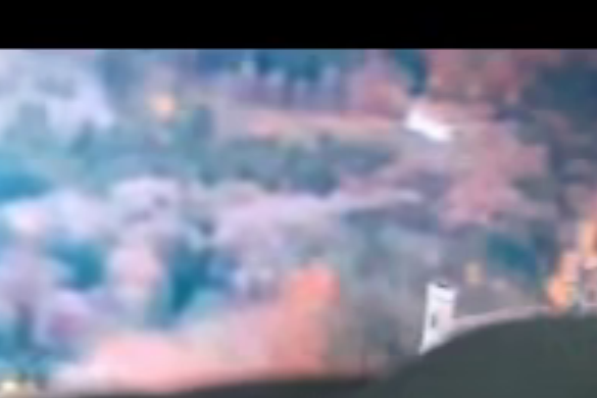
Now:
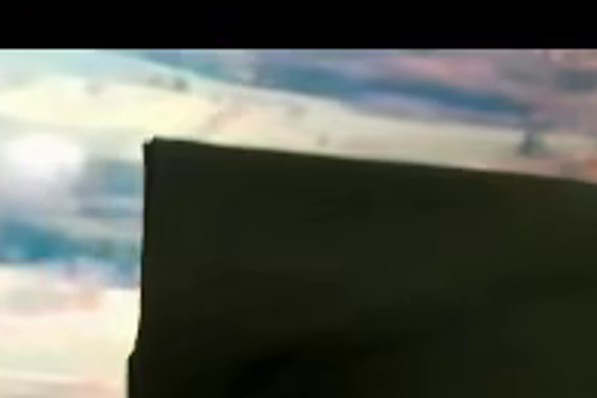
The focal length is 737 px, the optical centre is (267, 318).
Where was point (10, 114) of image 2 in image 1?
out of view
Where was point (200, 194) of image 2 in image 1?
out of view
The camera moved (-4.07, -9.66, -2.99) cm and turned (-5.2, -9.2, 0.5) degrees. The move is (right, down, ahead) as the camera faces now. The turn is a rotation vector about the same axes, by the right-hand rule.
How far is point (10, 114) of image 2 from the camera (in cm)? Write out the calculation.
Match in image 1: out of view, so can't triangulate
Depth by eye ≈ 25.8 cm
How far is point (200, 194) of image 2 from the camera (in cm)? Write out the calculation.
Match in image 1: out of view, so can't triangulate
Depth by eye ≈ 27.8 cm
